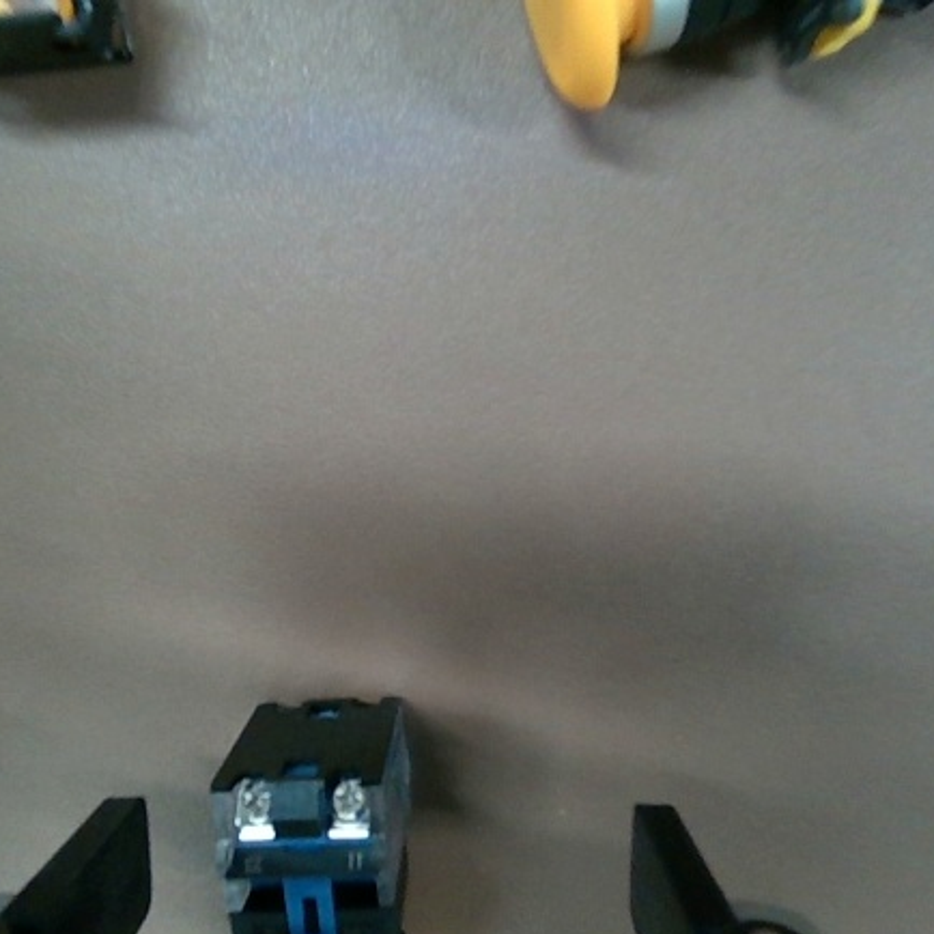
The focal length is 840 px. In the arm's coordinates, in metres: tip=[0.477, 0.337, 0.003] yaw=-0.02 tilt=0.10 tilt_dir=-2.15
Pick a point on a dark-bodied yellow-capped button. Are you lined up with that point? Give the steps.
Dark-bodied yellow-capped button: pixel (308, 829)
Going straight down, the gripper lands at: (398, 822)
Error right in the image ≈ -0.012 m
Error up in the image ≈ 0.012 m
Image right, in the arm's axes = (cos(yaw), sin(yaw)) = (cos(-0.02), sin(-0.02)) = (1.000, -0.020)
Image up, in the arm's axes = (-sin(yaw), cos(yaw)) = (0.020, 1.000)
Move = error right · image right + error up · image up = -0.012 · (1.000, -0.020) + 0.012 · (0.020, 1.000) = (-0.012, 0.012) m
New position = tip + move = (0.477, 0.337) + (-0.012, 0.012) = (0.465, 0.349) m
Distance to move = √((-0.012)² + 0.012²) = 0.017 m
Lined up (within 0.02 m)? 0.017 < 0.02, so yes
